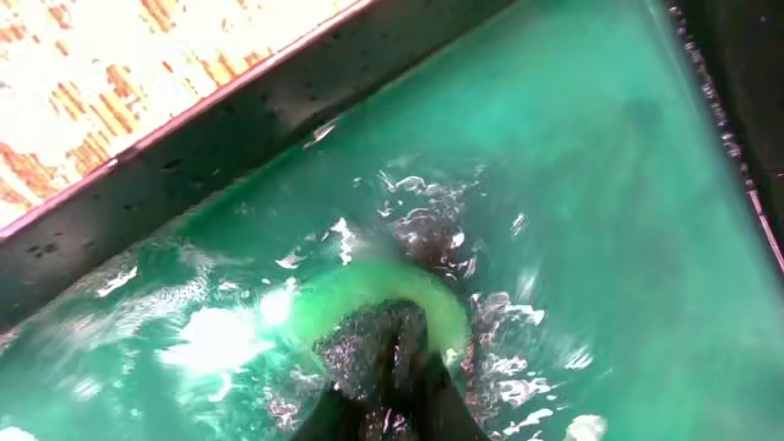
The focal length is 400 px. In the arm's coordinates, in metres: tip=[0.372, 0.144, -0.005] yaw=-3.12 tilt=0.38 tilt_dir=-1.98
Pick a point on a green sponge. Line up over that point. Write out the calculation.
Green sponge: pixel (366, 292)
Going straight down, the gripper lands at: (386, 355)
Error right in the picture ≈ -0.006 m
Error up in the picture ≈ 0.017 m
Picture right, in the arm's axes = (cos(yaw), sin(yaw)) = (cos(-3.12), sin(-3.12)) = (-1.000, -0.022)
Picture up, in the arm's axes = (-sin(yaw), cos(yaw)) = (0.022, -1.000)
Move = error right * picture right + error up * picture up = -0.006 * (-1.000, -0.022) + 0.017 * (0.022, -1.000) = (0.006, -0.017) m
Target = tip + move = (0.372, 0.144) + (0.006, -0.017) = (0.378, 0.127) m
Distance to move = sqrt(0.006^2 + (-0.017)^2) = 0.018 m
Already lined up (within 0.02 m)? 0.018 < 0.02, so yes
